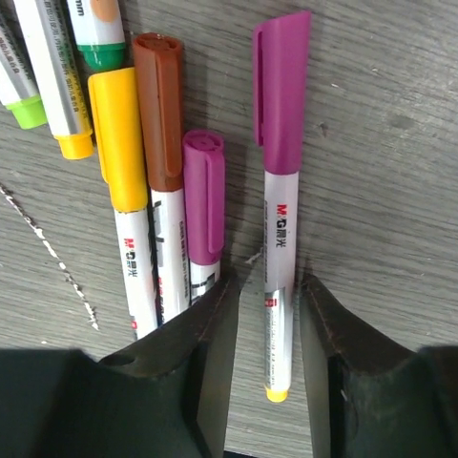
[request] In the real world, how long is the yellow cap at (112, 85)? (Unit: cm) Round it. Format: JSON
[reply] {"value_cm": 4}
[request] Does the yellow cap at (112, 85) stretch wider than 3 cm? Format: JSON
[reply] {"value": false}
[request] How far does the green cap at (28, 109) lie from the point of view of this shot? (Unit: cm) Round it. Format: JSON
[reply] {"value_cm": 11}
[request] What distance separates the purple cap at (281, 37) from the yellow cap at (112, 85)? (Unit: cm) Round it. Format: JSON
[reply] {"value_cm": 5}
